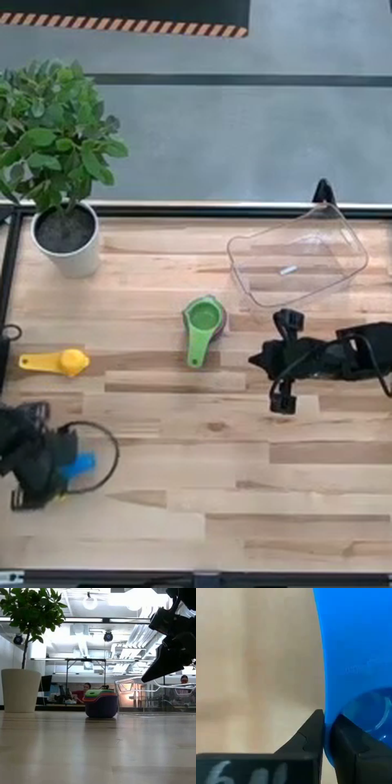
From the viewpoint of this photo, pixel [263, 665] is 0.11 meters away.
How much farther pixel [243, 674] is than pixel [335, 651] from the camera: 0.02 meters.
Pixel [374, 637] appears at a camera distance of 0.09 meters.
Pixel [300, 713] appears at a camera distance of 0.12 meters.
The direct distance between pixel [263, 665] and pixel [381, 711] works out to 0.08 meters.
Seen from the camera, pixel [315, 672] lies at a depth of 0.11 meters.
